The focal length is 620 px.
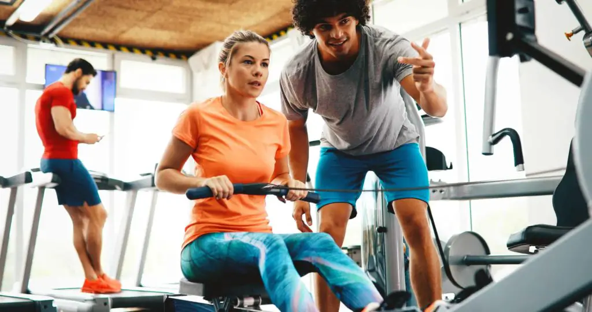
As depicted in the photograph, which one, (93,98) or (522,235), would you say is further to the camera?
(93,98)

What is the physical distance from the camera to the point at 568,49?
3621 mm

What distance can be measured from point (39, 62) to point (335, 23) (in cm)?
590

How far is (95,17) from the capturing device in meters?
6.43

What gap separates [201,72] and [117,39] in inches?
41.9

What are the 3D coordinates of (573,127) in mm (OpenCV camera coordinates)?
(1606, -165, 3592)

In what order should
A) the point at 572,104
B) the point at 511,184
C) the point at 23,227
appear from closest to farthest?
the point at 511,184 < the point at 572,104 < the point at 23,227

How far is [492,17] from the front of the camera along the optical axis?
1.24 metres

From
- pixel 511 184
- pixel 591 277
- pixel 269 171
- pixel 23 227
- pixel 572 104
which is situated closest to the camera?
pixel 591 277

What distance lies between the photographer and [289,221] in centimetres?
637

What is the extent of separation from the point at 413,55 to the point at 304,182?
1.96ft

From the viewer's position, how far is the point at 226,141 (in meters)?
1.87

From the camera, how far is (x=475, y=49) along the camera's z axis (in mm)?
4730

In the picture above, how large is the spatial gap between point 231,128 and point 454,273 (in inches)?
71.6

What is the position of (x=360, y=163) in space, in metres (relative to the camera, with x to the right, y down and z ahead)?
(0.23, 0.03, 2.17)

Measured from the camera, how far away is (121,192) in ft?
23.9

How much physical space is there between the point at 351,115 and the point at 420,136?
63 centimetres

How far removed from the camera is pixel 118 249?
189 inches

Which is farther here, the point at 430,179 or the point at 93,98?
the point at 93,98

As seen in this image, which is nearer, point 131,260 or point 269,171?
point 269,171

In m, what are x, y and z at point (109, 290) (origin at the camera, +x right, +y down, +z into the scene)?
(-1.20, 0.87, 4.00)

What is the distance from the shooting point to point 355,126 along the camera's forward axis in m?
2.10

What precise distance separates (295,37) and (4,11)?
2937 millimetres
